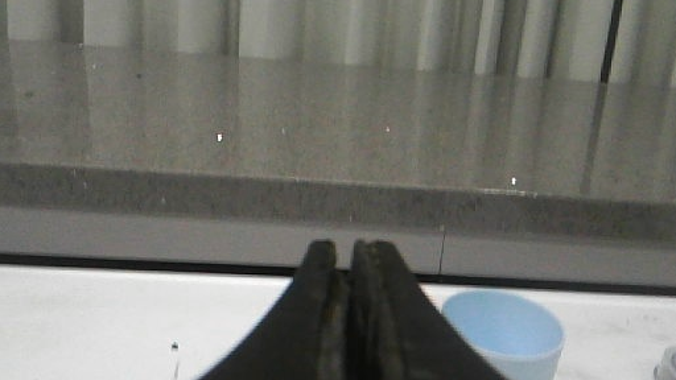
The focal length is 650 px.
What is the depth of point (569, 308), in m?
0.59
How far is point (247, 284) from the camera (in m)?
0.58
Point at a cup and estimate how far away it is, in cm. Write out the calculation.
Location: (506, 341)
Opposite edges: (464, 291), (556, 367)
Apparent span = sqrt((556 - 464)^2 + (367 - 291)^2) = 119 px
True span: about 7.6 cm
Depth = focal length * true span / apparent span = 650 * 7.6 / 119 = 41.5 cm
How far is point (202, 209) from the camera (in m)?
0.58
